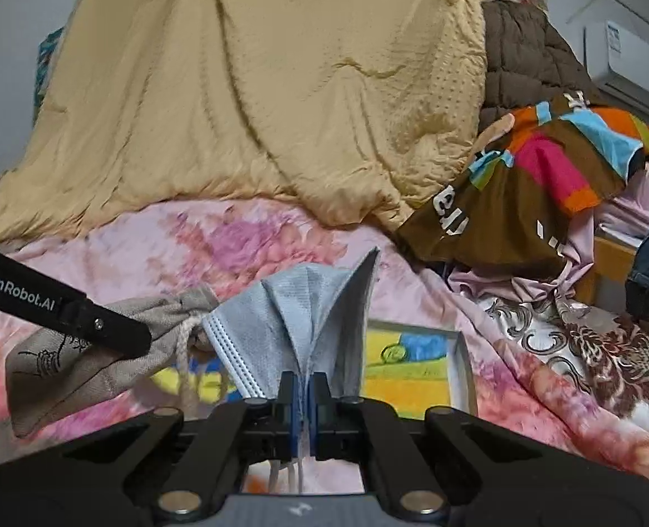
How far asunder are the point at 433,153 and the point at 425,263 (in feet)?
0.817

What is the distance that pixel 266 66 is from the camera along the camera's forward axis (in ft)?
3.197

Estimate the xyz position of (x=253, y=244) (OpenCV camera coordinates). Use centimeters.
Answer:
(-12.9, -3.6, 74.8)

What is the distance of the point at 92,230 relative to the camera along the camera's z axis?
73.0cm

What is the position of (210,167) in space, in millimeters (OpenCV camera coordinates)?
(-233, -201, 817)

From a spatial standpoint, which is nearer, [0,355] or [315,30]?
[0,355]

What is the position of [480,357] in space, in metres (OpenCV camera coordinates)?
(0.207, 0.121, 0.507)

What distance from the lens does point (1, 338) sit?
1.109 feet

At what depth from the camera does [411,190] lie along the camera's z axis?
0.814 m

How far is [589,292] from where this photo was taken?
580mm

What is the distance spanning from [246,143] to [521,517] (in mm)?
930

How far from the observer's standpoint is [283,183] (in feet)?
2.750

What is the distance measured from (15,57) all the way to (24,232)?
89.8 cm

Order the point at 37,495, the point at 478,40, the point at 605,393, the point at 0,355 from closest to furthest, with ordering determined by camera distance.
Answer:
the point at 37,495, the point at 0,355, the point at 605,393, the point at 478,40

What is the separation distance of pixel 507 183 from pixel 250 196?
49.6 centimetres

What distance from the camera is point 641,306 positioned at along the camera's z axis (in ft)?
1.317

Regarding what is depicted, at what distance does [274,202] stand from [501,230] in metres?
0.446

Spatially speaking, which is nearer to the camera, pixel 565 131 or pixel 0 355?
pixel 0 355

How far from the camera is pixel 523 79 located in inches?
30.59

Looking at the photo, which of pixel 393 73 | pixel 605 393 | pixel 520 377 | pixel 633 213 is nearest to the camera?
pixel 605 393

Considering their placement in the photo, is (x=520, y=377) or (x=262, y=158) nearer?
(x=520, y=377)

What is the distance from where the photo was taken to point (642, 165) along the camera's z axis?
51.7cm

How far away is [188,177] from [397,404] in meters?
0.613
